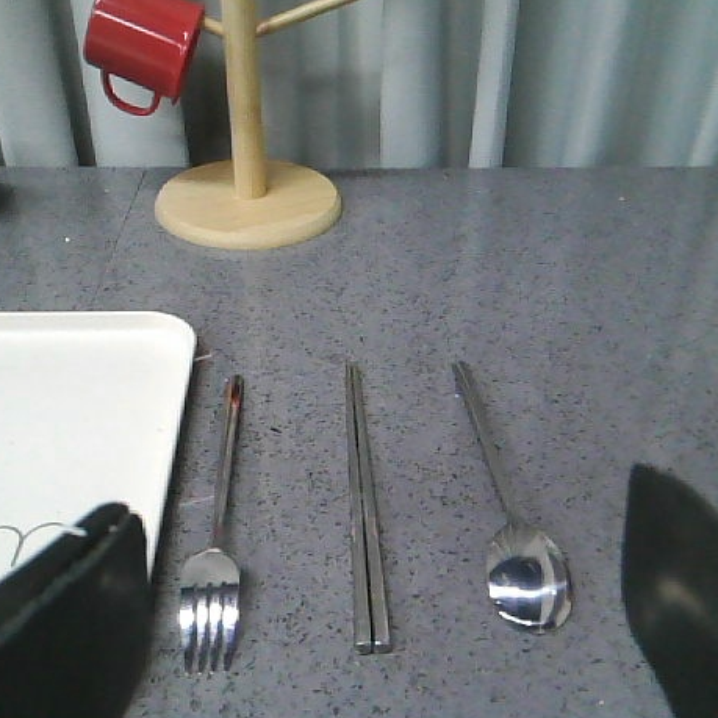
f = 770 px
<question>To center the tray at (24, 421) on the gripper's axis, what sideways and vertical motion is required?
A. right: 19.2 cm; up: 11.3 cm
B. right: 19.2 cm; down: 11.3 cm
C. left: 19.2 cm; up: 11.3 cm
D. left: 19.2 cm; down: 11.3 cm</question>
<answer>D.</answer>
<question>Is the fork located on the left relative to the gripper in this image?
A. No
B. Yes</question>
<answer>B.</answer>
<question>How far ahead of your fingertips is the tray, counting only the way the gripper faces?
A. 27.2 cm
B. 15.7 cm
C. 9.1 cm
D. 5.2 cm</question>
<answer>A.</answer>
